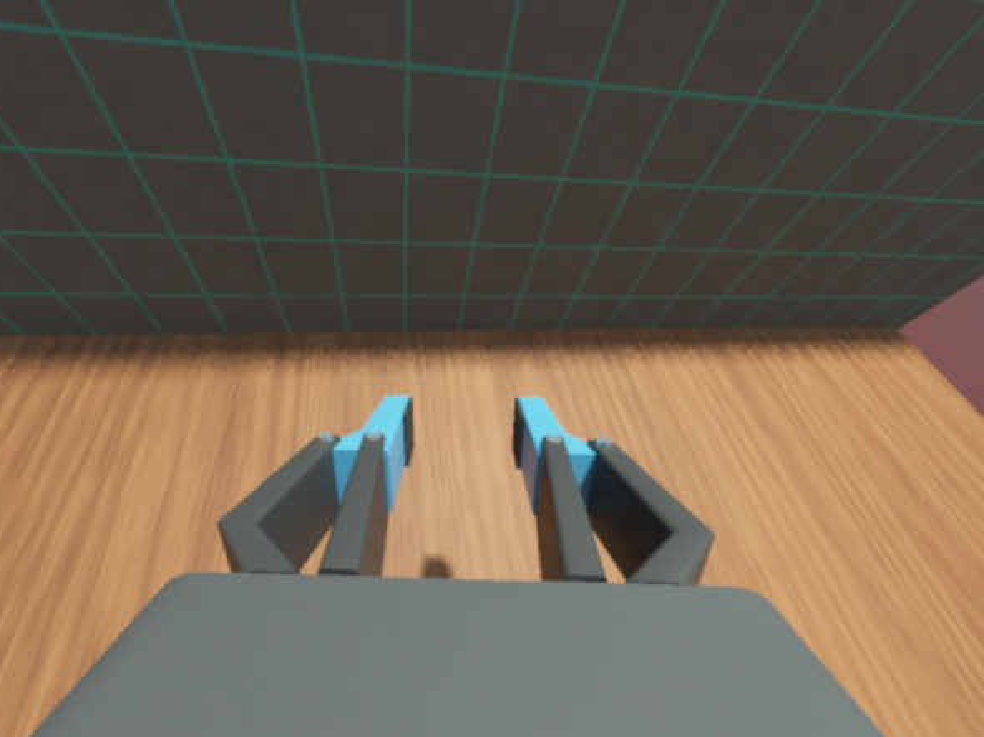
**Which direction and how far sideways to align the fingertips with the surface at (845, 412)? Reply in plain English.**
Roughly 36.1 cm to the right for the surface at (845, 412).

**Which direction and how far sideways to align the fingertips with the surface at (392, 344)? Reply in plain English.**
Roughly 6.4 cm to the left for the surface at (392, 344).

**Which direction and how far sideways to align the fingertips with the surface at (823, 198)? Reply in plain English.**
Roughly 26.6 cm to the right for the surface at (823, 198).

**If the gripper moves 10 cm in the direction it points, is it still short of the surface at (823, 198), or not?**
yes

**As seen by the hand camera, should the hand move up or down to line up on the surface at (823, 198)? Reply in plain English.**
Up, toward the surface at (823, 198).

